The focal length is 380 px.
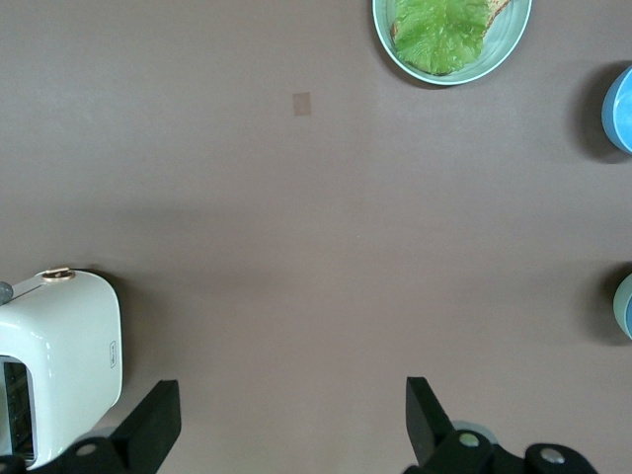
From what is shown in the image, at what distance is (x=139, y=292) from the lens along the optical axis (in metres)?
0.58

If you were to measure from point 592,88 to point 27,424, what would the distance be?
861 mm

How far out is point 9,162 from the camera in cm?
54.1

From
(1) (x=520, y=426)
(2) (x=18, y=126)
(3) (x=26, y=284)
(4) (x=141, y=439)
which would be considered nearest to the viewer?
(4) (x=141, y=439)

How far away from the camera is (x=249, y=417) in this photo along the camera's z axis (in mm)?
631

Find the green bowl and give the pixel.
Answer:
[622,297]

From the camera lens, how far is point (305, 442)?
641 millimetres

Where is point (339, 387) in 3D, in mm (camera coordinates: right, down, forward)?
(33, 237, 618)

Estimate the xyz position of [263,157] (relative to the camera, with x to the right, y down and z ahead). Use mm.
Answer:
(-79, -118, 539)

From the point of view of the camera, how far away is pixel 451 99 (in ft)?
1.71

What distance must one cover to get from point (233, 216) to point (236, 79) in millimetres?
188

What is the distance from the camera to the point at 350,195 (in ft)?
1.80

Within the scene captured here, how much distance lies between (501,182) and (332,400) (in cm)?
42.7

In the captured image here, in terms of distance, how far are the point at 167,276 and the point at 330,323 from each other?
0.26m

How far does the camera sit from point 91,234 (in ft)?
1.85

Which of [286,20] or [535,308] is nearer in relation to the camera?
[286,20]

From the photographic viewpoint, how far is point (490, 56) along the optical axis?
0.50 meters

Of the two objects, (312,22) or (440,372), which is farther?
(440,372)
